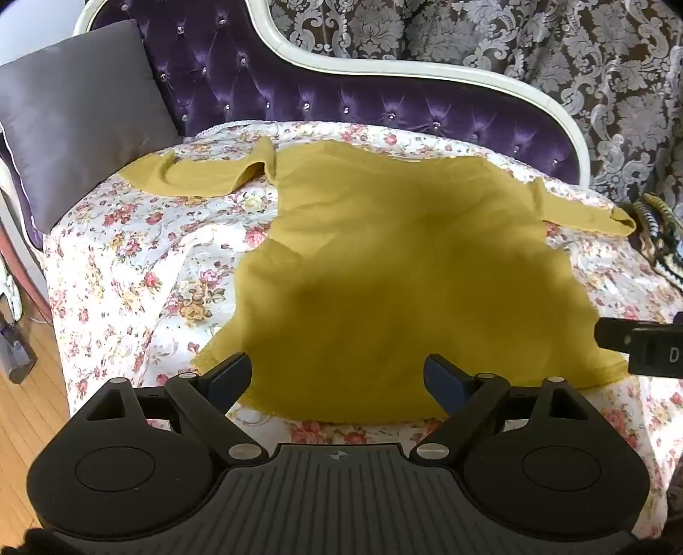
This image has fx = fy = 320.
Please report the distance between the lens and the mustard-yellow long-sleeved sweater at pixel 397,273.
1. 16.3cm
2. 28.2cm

2. 28.2cm

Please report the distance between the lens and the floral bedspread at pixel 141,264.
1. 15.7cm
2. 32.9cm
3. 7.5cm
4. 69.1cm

2. 32.9cm

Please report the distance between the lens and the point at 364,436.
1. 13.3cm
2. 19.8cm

2. 19.8cm

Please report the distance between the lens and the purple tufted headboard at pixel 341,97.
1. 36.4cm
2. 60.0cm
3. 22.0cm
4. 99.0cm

2. 60.0cm

